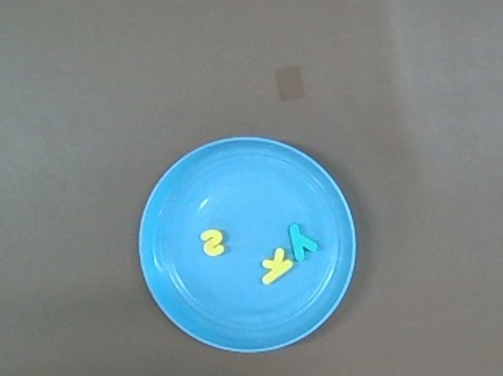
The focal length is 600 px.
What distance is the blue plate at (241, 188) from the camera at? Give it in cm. 55.8 cm.
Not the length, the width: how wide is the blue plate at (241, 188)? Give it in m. 0.197 m.
